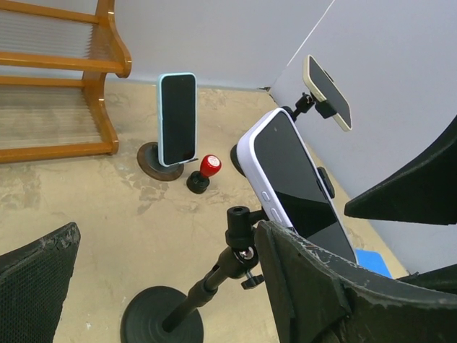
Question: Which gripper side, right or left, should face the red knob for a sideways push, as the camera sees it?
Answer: right

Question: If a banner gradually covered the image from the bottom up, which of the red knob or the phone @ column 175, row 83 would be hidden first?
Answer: the red knob

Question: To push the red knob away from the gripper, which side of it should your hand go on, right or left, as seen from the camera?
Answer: left

